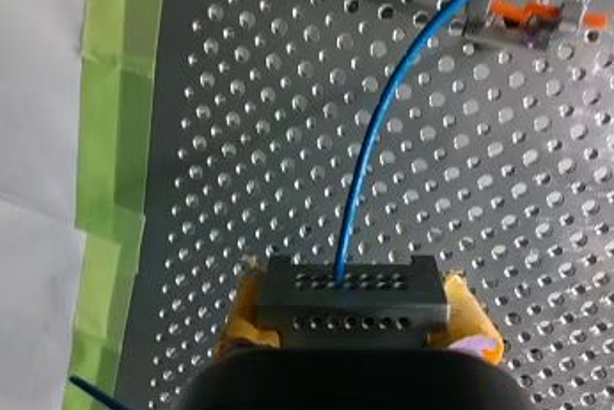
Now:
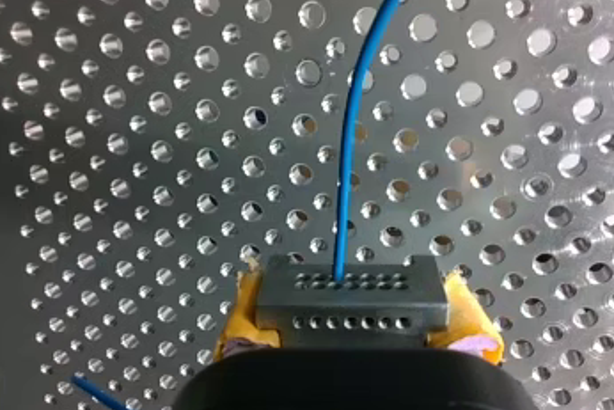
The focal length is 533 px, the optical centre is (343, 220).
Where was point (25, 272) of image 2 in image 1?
[150, 385]
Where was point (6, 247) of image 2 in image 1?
[141, 368]
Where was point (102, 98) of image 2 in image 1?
[226, 296]
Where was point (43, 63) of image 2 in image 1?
[194, 271]
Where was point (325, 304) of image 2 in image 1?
moved
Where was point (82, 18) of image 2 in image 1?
[224, 254]
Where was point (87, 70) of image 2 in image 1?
[221, 279]
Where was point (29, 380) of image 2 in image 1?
out of view
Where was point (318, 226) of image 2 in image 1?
hidden
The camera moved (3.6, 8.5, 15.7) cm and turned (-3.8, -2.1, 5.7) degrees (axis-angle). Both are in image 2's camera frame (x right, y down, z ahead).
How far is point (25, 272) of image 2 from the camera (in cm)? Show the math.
Same point in image 1: (150, 385)
Lens distortion: small
Without the rotation = (150, 385) rotated by (3.8, 2.1, -5.7) degrees = (190, 362)
Parallax in x = 190 - 25 = 165 px
Pixels from centre = 190 - 343 = -153 px
Depth = (focal length * move right - pixels from centre * move ahead) / parallax = (533 * 3.6 - (-153) * 15.7) / 165 = (1918.8 - (-2402.1)) / 165 = 4320.9 / 165 = 26.2 cm
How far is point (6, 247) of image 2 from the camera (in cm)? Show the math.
Same point in image 1: (141, 368)
Lens distortion: small
Without the rotation = (141, 368) rotated by (3.8, 2.1, -5.7) degrees = (180, 347)
Parallax in x = 180 - 6 = 174 px
Pixels from centre = 180 - 343 = -163 px
Depth = (focal length * move right - pixels from centre * move ahead) / parallax = (533 * 3.6 - (-163) * 15.7) / 174 = (1918.8 - (-2559.1)) / 174 = 4477.9 / 174 = 25.7 cm
